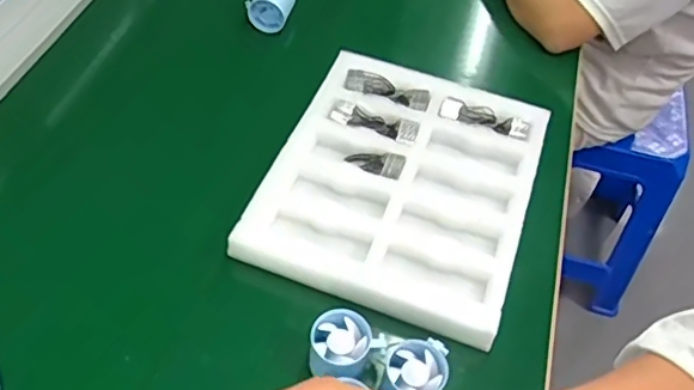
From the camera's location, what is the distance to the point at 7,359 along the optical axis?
0.640 m

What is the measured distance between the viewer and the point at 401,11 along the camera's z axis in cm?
140.2

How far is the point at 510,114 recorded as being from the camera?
834 mm

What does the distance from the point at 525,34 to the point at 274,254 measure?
570mm

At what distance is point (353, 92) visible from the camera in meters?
0.835

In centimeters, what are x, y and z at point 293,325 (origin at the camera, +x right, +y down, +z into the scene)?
(-5.2, 12.8, 65.0)

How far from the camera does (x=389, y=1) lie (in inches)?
55.09

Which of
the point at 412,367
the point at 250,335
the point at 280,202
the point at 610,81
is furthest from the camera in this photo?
the point at 610,81

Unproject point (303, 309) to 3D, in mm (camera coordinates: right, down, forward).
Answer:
(-44, 114, 666)

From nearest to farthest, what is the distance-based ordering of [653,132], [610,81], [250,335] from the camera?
[250,335] < [610,81] < [653,132]

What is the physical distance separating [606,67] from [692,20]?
0.151m

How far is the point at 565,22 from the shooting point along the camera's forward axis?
941 millimetres

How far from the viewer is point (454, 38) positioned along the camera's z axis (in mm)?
1365

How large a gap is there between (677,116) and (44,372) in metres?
1.231

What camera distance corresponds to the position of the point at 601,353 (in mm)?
1718

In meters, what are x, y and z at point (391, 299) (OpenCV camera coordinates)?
(0.044, 0.104, 0.658)

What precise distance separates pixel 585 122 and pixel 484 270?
0.625 m

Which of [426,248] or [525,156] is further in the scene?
[525,156]

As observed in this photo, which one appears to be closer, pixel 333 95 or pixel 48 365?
pixel 48 365

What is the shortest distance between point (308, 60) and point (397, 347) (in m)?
0.487

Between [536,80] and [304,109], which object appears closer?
[304,109]

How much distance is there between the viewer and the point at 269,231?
697mm

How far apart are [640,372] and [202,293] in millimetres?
479
